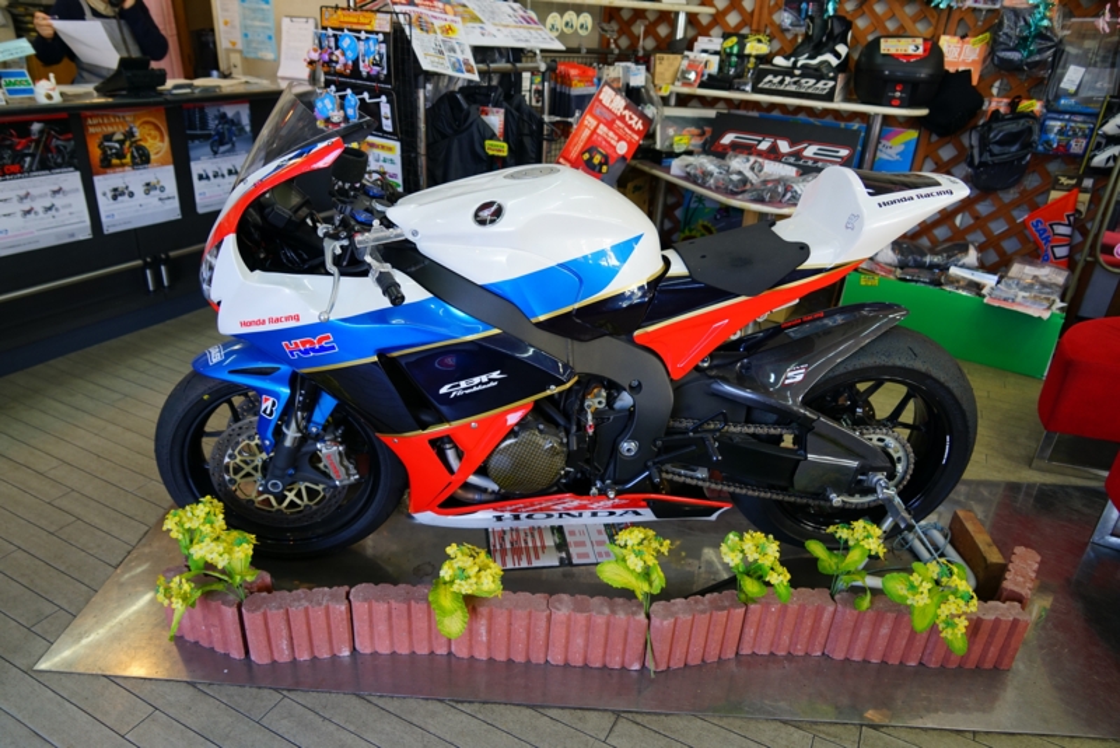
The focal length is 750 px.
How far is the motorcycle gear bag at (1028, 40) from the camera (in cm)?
327.2
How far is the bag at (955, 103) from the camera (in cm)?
350.6
